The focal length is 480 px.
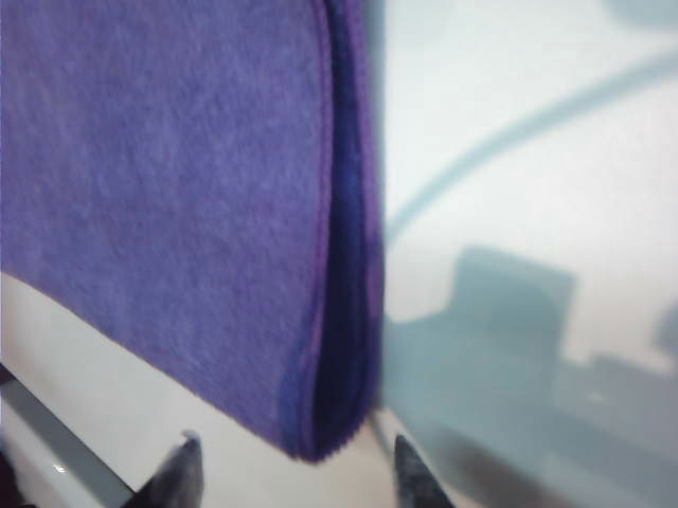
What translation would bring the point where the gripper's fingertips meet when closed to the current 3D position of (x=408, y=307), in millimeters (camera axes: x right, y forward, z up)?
(25, 27, 23)

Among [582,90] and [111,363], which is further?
[111,363]

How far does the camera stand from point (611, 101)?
8.4 centimetres

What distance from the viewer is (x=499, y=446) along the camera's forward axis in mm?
117

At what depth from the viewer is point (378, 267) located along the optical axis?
0.122 metres

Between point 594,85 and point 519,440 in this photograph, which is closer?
point 594,85

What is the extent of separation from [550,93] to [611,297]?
0.132 ft

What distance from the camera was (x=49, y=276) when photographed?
8.96 inches

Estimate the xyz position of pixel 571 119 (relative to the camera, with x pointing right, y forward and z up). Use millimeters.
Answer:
(42, 89, 25)

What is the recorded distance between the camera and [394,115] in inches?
4.37

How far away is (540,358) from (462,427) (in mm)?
31

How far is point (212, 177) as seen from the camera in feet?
0.465

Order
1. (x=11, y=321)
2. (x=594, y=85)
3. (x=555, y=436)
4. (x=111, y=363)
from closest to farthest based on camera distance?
(x=594, y=85) < (x=555, y=436) < (x=111, y=363) < (x=11, y=321)

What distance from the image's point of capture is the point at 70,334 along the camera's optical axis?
0.276 m

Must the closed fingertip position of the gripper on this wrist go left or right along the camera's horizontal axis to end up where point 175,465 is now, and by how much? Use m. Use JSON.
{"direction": "left", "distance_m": 0.021}

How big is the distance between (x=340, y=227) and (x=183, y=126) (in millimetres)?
61

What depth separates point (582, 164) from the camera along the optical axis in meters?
0.090

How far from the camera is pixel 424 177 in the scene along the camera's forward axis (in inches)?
4.35

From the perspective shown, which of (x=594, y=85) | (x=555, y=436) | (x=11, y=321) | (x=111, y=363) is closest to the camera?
(x=594, y=85)

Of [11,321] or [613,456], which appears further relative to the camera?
[11,321]

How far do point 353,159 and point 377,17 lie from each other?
0.031m

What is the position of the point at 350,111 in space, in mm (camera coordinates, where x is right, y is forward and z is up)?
(1, 110, 32)

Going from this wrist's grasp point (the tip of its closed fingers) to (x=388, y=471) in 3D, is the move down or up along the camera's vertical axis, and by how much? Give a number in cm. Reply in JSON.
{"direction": "down", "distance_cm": 2.8}

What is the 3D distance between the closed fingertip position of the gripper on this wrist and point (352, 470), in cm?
6.8

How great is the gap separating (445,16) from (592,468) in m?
0.100

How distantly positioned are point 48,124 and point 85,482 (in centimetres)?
26.1

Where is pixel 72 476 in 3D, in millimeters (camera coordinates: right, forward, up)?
(-194, 344, -160)
